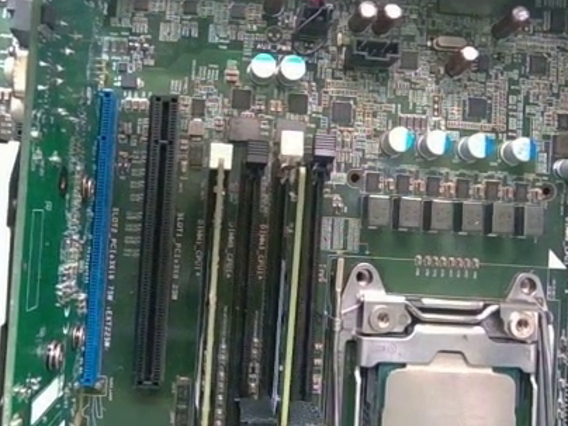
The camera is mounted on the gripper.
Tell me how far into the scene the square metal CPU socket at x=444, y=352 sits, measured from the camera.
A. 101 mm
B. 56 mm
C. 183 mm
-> C
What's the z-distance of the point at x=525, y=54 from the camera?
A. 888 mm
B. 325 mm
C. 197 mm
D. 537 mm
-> C
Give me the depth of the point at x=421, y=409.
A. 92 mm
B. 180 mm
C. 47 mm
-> B
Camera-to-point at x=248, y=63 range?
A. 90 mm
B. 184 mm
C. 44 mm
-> B
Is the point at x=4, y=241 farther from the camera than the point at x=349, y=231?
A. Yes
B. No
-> B
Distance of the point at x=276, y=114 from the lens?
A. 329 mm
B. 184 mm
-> B
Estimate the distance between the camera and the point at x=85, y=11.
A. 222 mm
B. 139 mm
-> B
